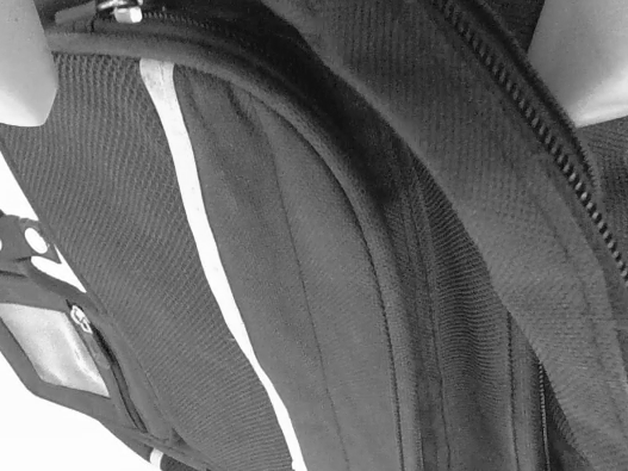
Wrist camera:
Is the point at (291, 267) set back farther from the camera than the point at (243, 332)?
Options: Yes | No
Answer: No
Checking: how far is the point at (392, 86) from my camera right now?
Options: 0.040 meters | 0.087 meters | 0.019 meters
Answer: 0.087 meters
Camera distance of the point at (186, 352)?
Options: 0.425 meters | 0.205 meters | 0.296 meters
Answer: 0.205 meters
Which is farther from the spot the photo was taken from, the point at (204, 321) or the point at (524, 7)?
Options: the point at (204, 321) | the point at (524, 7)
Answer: the point at (204, 321)
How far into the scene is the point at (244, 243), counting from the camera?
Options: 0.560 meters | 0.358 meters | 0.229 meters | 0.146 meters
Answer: 0.146 meters
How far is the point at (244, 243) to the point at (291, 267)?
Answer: 0.017 meters.
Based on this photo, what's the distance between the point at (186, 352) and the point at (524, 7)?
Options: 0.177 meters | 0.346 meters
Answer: 0.177 meters
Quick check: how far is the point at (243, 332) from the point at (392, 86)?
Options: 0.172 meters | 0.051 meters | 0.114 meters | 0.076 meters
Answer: 0.114 meters
